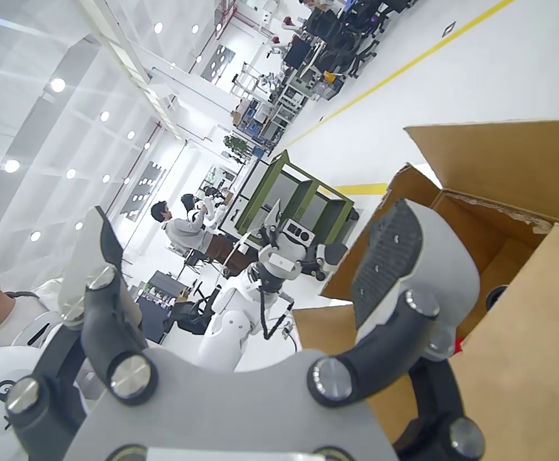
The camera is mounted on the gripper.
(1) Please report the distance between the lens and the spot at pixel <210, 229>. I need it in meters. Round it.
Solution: Approximately 2.86 meters
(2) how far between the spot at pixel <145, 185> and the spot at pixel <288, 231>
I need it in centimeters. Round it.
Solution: Approximately 604 centimeters
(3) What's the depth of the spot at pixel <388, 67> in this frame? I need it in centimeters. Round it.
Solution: Approximately 297 centimeters
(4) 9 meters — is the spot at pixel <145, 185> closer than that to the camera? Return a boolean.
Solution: True
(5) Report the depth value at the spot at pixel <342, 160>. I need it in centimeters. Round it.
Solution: Approximately 287 centimeters
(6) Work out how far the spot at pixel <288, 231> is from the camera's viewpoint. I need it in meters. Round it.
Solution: Approximately 0.47 meters
